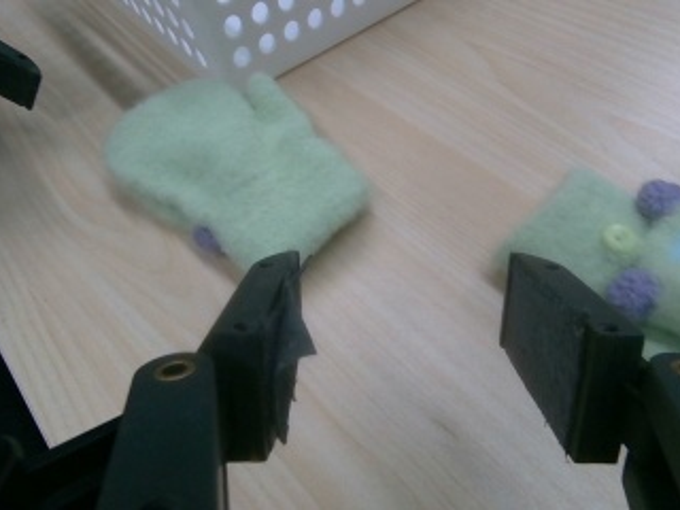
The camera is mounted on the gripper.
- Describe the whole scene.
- Two pale green fuzzy items lie on a light wood-grain surface, one on the left shaped like a mitten and one on the right decorated with purple balls and a yellow-green button. A white basket with round holes stands at the top. Black gripper jaws reach in from the bottom of the view.
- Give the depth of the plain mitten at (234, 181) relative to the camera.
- 17.9 centimeters
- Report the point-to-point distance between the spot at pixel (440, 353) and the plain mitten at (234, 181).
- 9.9 centimeters
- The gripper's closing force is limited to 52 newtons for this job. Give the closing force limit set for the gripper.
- 52 newtons
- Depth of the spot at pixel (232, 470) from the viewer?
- 14.0 centimeters
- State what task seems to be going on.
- A gripper seems to be getting ready to pick up the mittens, perhaps to put them in the basket.
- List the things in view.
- Two green mittens, a white basket, a wooden surface, black gripper jaws
